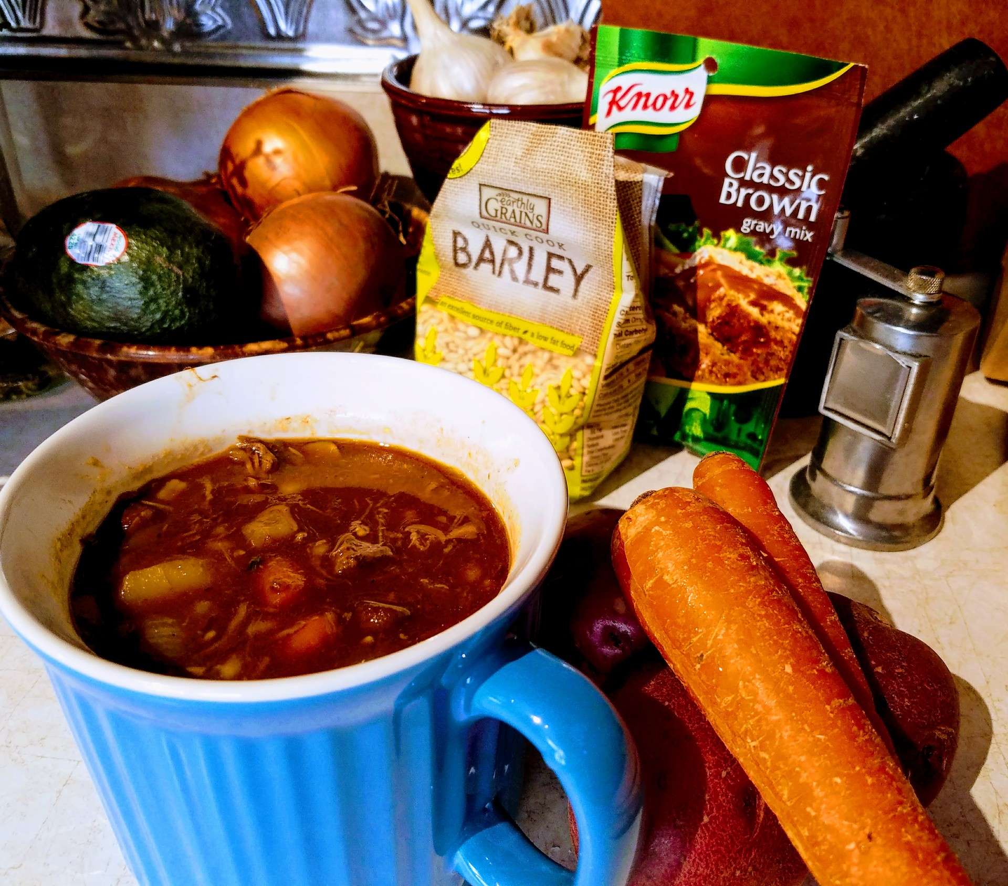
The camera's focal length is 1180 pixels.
1. Is the bag of barley small enough across to fit a 6 cm opening? Reply YES or NO.
NO
2. Is the metal pepper grinder small enough across to fit a 11 cm opening? Reply YES or NO.
YES
3. Determine the length of the metal pepper grinder. [centimetres] No need to be exact.
10
4. Distance from the knorr gravy mix packet at pixel (729, 214) to the avocado at pixel (128, 268)? [centimetres] No need to be exact.
22
5. What's the physical length of the bag of barley? [centimetres] No need to be exact.
14
6. What would a ruler say the avocado is, lengthwise? [centimetres] No need to be exact.
9
